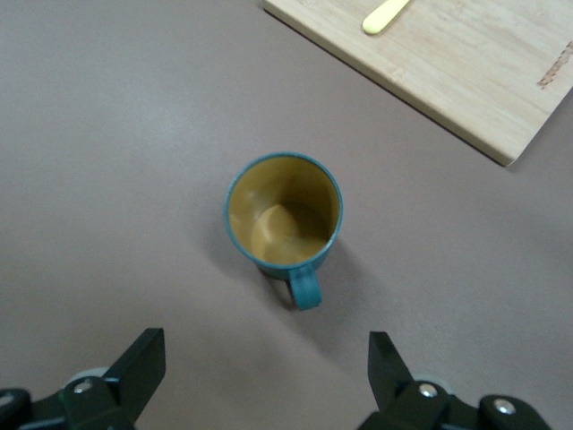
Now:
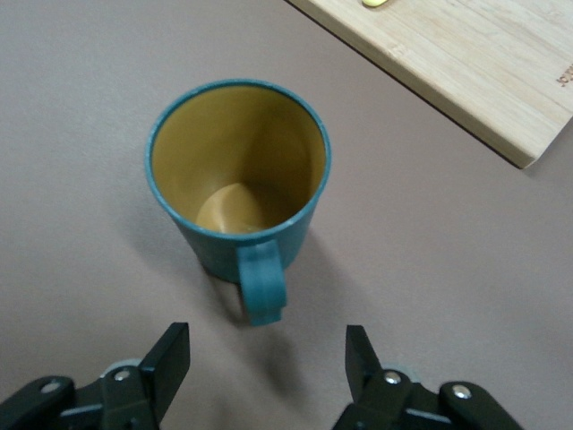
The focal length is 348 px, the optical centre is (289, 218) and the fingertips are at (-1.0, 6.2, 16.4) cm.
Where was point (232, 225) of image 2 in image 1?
[277, 237]
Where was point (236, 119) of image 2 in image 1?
[275, 172]
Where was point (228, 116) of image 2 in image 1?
[270, 172]
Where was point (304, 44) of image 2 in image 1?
[318, 74]
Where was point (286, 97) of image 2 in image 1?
[309, 162]
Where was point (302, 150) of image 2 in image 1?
[322, 190]
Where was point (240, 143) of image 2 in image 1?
[278, 183]
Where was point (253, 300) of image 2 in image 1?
[301, 301]
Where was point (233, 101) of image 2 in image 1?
[273, 165]
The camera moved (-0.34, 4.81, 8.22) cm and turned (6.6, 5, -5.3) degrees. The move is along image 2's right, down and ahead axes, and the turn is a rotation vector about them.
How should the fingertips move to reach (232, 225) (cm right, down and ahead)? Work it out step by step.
Same point in image 1: (277, 237)
Lens distortion: small
With the camera's turn undone = (277, 237) rotated by (-6.6, -5, 5.3) degrees = (242, 275)
Shift in y = 275 − 225 = 50 px
Pixels from centre = 275 − 218 = 57 px
Depth = (focal length × move down − pixels from centre × move ahead) / shift = (348 × 4.81 − 57 × 8.22) / 50 = (1673.88 − 468.54) / 50 = 1205.34 / 50 = 24.1 cm
Right of the camera = (x − centre x) × depth / focal length = (232 − 289) × 24.1 / 348 = -3.9 cm
Down from the camera = (y − centre y) × depth / focal length = (225 − 218) × 24.1 / 348 = 0.5 cm
From the fingertips = (right, down, depth) − fingertips = (-3.9, 0.5, 24.1) − (-1.0, 6.2, 16.4) = (-2.9, -5.7, 7.7) cm
Between the fingers? no
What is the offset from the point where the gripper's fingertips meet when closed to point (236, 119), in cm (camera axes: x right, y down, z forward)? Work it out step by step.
Same point in image 1: (275, 172)
Lens distortion: small
With the camera's turn undone = (275, 172) rotated by (-6.6, -5, 5.3) degrees = (247, 210)
Shift in y = 210 − 119 = 91 px
Pixels from centre = 210 − 218 = -8 px
Depth = (focal length × move down − pixels from centre × move ahead) / shift = (348 × 4.81 − (-8) × 8.22) / 91 = (1673.88 − (-65.76)) / 91 = 1739.64 / 91 = 19.1 cm
Right of the camera = (x − centre x) × depth / focal length = (236 − 289) × 19.1 / 348 = -2.9 cm
Down from the camera = (y − centre y) × depth / focal length = (119 − 218) × 19.1 / 348 = -5.4 cm
From the fingertips = (right, down, depth) − fingertips = (-2.9, -5.4, 19.1) − (-1.0, 6.2, 16.4) = (-1.9, -11.6, 2.7) cm
Between the fingers? no
